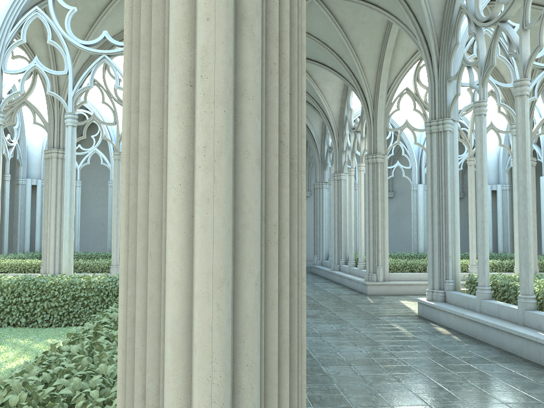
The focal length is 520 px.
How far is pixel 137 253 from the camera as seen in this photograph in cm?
187

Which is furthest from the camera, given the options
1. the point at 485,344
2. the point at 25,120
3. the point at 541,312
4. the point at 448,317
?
the point at 25,120

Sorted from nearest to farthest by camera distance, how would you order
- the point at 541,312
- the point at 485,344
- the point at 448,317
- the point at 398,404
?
the point at 398,404
the point at 541,312
the point at 485,344
the point at 448,317

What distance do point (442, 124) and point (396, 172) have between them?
18.3 metres

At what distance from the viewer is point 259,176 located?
1.83 metres

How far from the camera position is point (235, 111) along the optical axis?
1797 millimetres

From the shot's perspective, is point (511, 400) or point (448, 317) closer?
point (511, 400)

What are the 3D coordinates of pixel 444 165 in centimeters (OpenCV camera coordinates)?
(351, -79, 1067)

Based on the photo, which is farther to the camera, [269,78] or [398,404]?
[398,404]

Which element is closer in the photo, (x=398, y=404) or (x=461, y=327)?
(x=398, y=404)

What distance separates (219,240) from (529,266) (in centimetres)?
735

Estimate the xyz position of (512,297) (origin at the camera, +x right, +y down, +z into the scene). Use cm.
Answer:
(403, 158, 880)

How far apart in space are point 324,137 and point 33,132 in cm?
1307

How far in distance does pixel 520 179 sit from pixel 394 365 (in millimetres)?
3481

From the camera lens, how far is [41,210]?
22548 mm

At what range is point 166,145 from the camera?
184 cm

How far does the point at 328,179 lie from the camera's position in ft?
71.4

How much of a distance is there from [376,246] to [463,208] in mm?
15717

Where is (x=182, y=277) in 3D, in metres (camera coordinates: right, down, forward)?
(-0.30, 0.25, 1.75)

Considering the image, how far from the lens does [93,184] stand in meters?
27.0

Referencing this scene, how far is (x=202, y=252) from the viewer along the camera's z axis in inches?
66.0

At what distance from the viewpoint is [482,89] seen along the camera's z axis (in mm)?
9325

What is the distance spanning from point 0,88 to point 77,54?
4.41 metres
